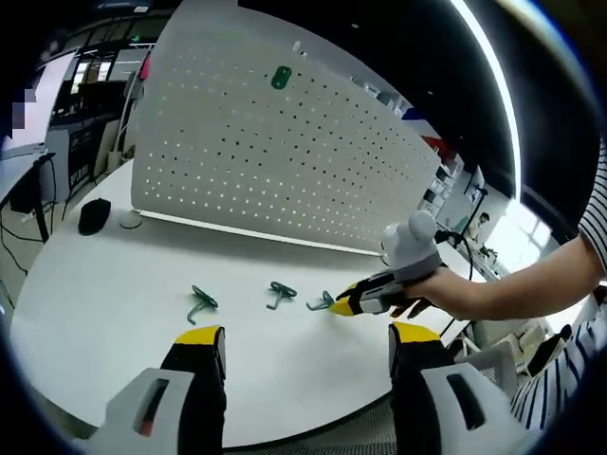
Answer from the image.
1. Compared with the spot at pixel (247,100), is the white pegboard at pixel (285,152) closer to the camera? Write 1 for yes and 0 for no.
0
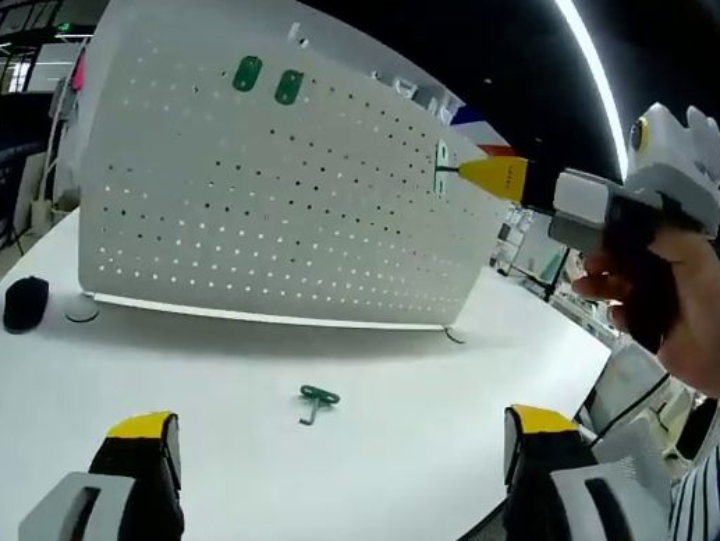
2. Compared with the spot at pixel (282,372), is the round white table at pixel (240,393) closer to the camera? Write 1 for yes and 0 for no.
1
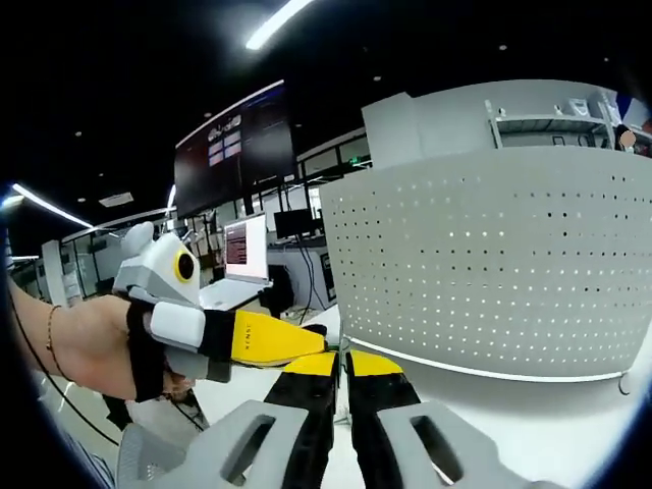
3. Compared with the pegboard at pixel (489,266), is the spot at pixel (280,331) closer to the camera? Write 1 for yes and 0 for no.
1
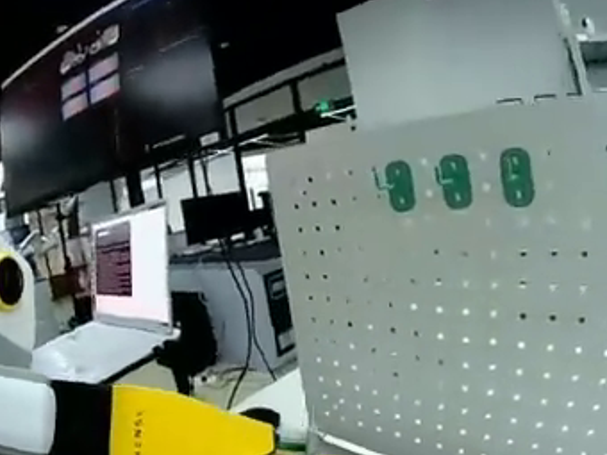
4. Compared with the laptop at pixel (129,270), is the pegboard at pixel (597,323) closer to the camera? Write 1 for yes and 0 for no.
1
